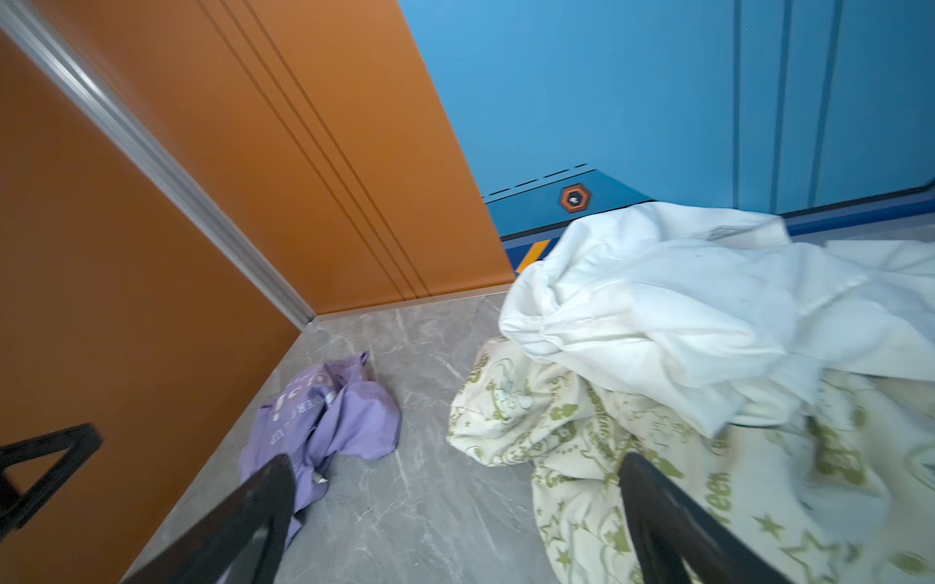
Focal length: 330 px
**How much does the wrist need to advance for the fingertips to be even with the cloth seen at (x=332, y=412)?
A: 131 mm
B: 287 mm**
B

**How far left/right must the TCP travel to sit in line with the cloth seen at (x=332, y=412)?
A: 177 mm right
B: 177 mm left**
B

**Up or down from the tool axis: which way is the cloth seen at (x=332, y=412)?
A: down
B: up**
A

